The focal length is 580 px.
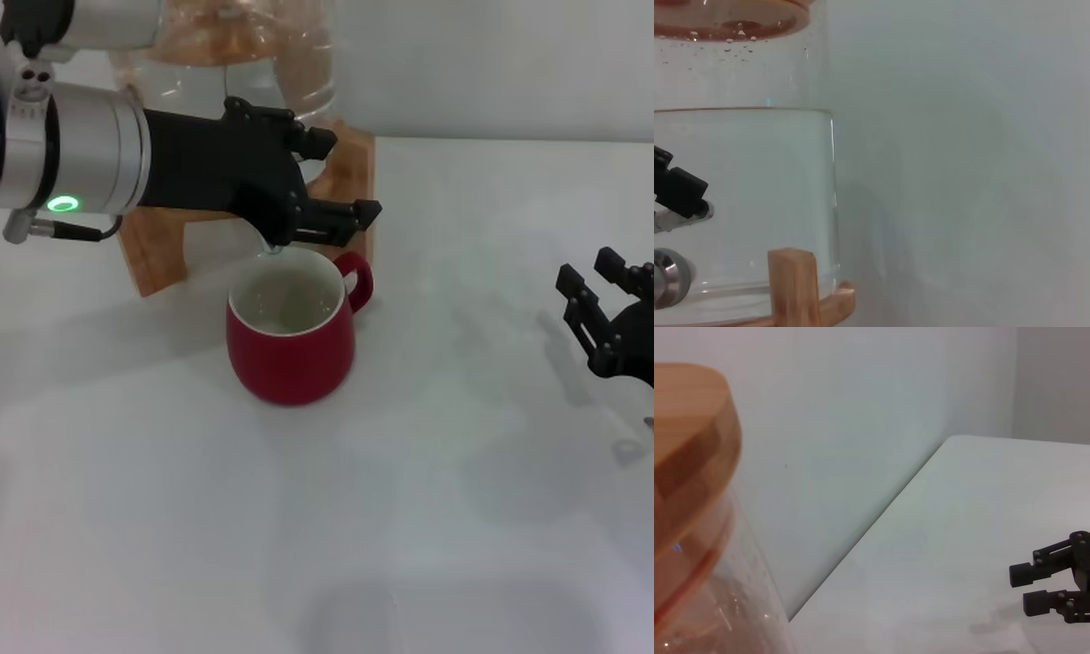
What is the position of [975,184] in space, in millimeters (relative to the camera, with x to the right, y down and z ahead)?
(80, 17, 449)

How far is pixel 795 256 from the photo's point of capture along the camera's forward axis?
0.315 meters

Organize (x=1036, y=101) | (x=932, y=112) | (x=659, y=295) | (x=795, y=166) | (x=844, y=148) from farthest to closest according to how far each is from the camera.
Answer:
(x=844, y=148) → (x=932, y=112) → (x=1036, y=101) → (x=795, y=166) → (x=659, y=295)

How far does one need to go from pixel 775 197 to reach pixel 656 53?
0.104 m

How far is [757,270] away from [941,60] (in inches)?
8.77

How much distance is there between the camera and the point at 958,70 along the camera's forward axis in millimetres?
450

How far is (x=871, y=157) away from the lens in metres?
0.501

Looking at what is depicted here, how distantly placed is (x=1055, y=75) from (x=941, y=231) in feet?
0.499

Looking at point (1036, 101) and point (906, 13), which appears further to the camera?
point (906, 13)

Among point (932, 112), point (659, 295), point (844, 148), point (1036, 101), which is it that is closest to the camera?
point (659, 295)

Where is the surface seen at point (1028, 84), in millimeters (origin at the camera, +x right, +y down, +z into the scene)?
(114, -58, 420)

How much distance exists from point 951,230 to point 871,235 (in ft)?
0.258

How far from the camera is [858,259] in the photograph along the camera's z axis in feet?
1.693

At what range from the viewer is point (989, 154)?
17.33 inches

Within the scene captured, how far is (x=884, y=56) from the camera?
1.602ft

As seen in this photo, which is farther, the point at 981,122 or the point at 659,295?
the point at 981,122

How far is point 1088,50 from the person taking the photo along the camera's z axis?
39.5 centimetres

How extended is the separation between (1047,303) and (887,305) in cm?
14.1

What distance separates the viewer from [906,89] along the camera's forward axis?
47.7cm

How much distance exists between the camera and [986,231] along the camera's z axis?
0.446 m

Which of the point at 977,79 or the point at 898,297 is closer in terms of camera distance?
the point at 977,79

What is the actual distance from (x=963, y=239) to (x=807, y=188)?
0.155 m

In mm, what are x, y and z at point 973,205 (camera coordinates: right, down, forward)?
(80, 33, 450)
